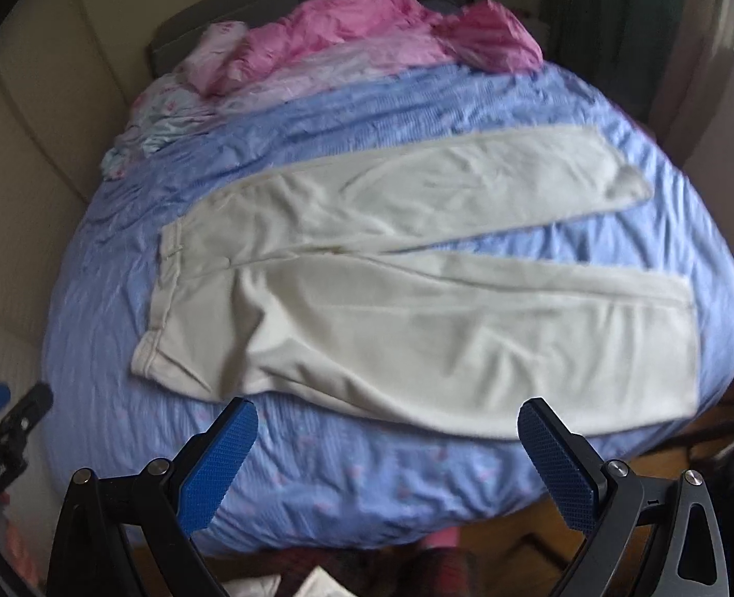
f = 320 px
Q1. What's the camera depth reading for the spot at pixel (166, 294)? I need it in millimetres. Answer in JSON.
A1. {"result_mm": 469}

Q2. I need to know which is nearer the camera, the spot at pixel (601, 410) or the spot at pixel (545, 184). Answer in JSON.
A2. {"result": "spot at pixel (601, 410)"}

Q3. How much distance separates the camera from the pants at (409, 303)? I need it in millimetres. Answer in JSON.
A3. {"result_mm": 412}

